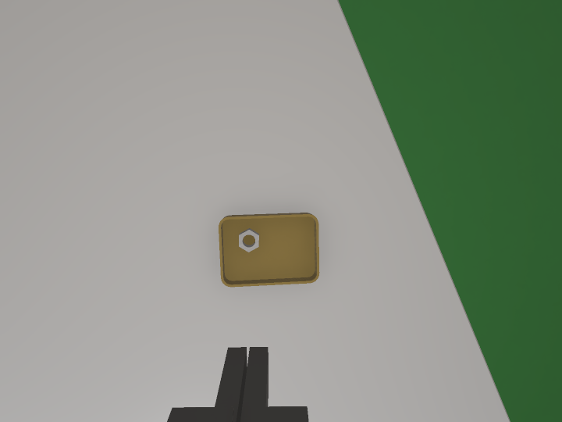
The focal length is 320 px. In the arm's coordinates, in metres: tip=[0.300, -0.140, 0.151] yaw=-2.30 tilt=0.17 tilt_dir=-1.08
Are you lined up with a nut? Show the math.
Nut: pixel (246, 246)
Where the gripper would land: (255, 246)
Offset right in the image ≈ -0.009 m
Offset up in the image ≈ 0.000 m
Image right, in the arm's axes = (cos(yaw), sin(yaw)) = (cos(-2.30), sin(-2.30)) = (-0.666, -0.746)
Image up, in the arm's axes = (-sin(yaw), cos(yaw)) = (0.746, -0.666)
Move = offset right × image right + offset up × image up = -0.009 × (-0.666, -0.746) + 0.000 × (0.746, -0.666) = (0.006, 0.007) m
New position = tip + move = (0.300, -0.140) + (0.006, 0.007) = (0.306, -0.133) m
Distance to move = √(0.006² + 0.007²) = 0.009 m
Lined up (within 0.02 m)? 0.009 < 0.02, so yes
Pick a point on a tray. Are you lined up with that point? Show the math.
Tray: pixel (275, 252)
Where the gripper would land: (255, 246)
Offset right in the image ≈ 0.019 m
Offset up in the image ≈ -0.008 m
Image right, in the arm's axes = (cos(yaw), sin(yaw)) = (cos(-2.30), sin(-2.30)) = (-0.666, -0.746)
Image up, in the arm's axes = (-sin(yaw), cos(yaw)) = (0.746, -0.666)
Move = offset right × image right + offset up × image up = 0.019 × (-0.666, -0.746) + (-0.008) × (0.746, -0.666) = (-0.019, -0.009) m
New position = tip + move = (0.300, -0.140) + (-0.019, -0.009) = (0.281, -0.149) m
Distance to move = √((-0.019)² + (-0.009)²) = 0.021 m
Lined up (within 0.02 m)? 0.021 ≥ 0.02, so no
